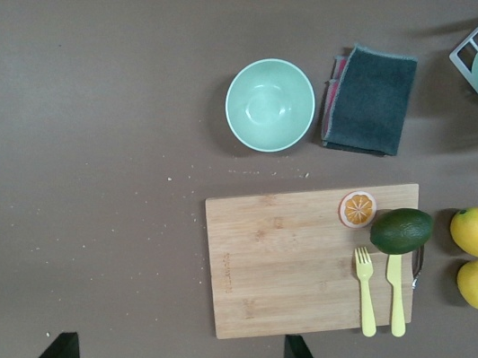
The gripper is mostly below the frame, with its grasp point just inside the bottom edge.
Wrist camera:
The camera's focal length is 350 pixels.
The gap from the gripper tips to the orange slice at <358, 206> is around 45 centimeters.
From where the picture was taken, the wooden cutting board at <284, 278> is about 56 centimeters away.
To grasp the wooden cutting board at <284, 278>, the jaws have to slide right.
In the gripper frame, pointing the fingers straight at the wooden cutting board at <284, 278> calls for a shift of 14 centimeters to the right and 9 centimeters down.
